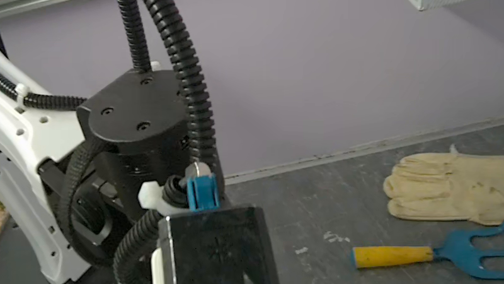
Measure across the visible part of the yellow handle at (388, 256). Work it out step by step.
Physical size ≈ 10.2 cm
Opposite edges: (353, 257), (433, 255)
Apparent size = √((433 − 353)² + (257 − 255)²) = 80 px
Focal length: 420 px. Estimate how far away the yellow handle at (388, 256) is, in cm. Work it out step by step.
Distance from the camera = focal length × physical size ÷ apparent size = 420 × 10.2 ÷ 80 = 53.5 cm
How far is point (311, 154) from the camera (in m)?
0.805
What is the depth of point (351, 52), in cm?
71.3
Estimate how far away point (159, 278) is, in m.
0.122
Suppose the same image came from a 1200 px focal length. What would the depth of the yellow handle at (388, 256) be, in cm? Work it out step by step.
Distance from the camera = focal length × physical size ÷ apparent size = 1200 × 10.2 ÷ 80 = 153.0 cm
